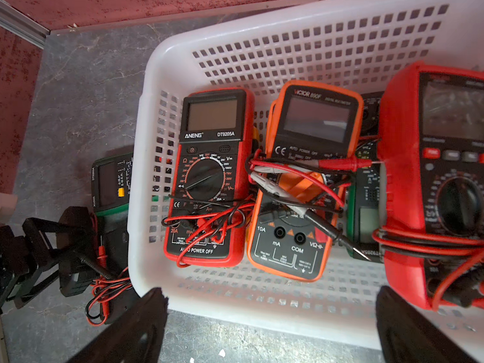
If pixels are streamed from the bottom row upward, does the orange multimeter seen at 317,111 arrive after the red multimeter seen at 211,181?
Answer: yes
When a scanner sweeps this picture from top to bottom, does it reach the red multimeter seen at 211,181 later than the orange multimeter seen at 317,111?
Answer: yes
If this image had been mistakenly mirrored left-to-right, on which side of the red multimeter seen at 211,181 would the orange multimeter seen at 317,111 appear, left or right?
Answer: left
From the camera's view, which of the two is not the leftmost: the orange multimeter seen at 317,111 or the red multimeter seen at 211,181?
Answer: the orange multimeter
